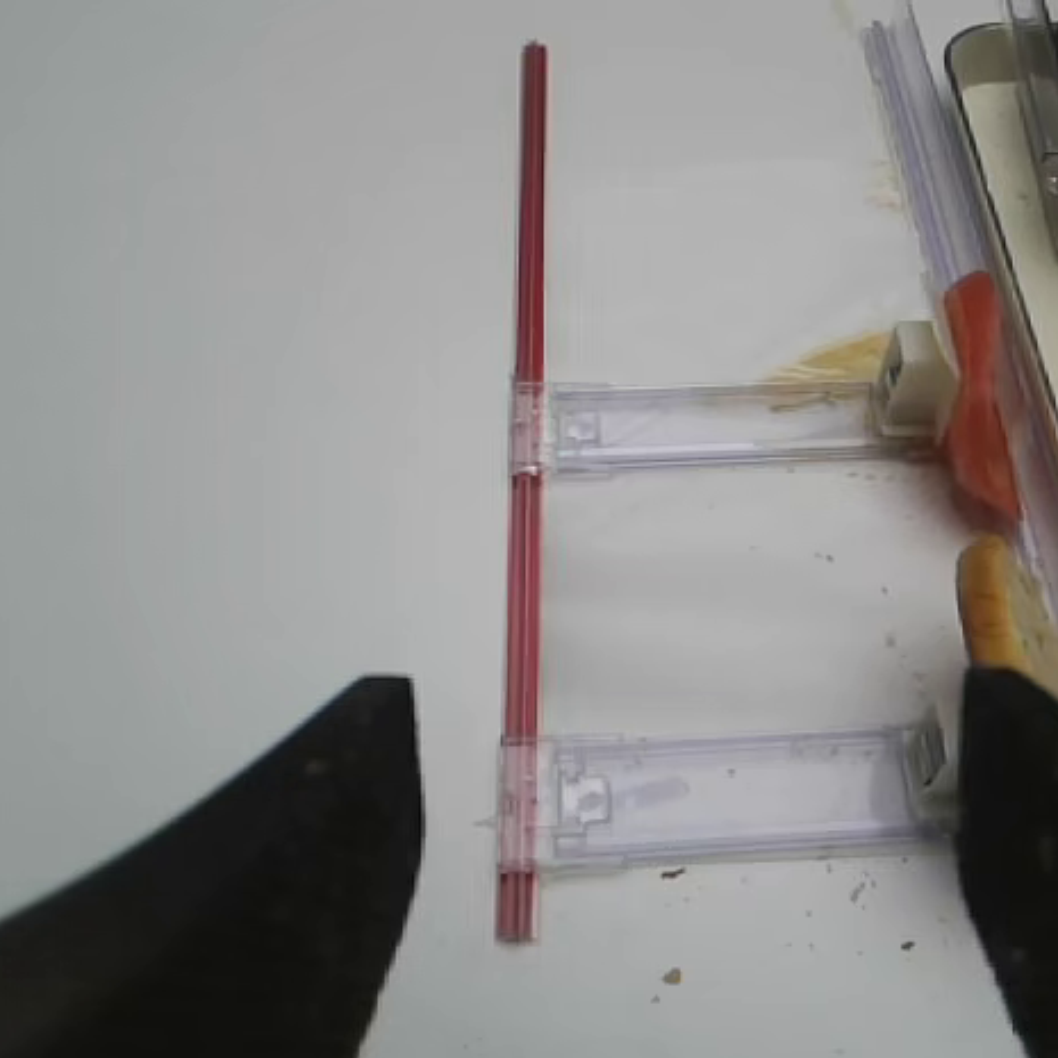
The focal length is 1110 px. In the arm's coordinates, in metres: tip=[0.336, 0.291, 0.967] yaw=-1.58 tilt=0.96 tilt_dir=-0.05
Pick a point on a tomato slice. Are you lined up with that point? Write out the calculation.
Tomato slice: pixel (977, 444)
Spot straight below the gripper: (638, 1043)
Error right in the picture ≈ 0.105 m
Error up in the picture ≈ 0.167 m
Picture right, in the arm's axes = (cos(yaw), sin(yaw)) = (cos(-1.58), sin(-1.58)) = (-0.009, -1.000)
Picture up, in the arm's axes = (-sin(yaw), cos(yaw)) = (1.000, -0.009)
Move = error right × picture right + error up × picture up = 0.105 × (-0.009, -1.000) + 0.167 × (1.000, -0.009) = (0.166, -0.107) m
Goal = tip + move = (0.336, 0.291) + (0.166, -0.107) = (0.502, 0.184) m
Length of the move = √(0.166² + (-0.107)²) = 0.197 m
Lined up (within 0.02 m)? 0.197 ≥ 0.02, so no
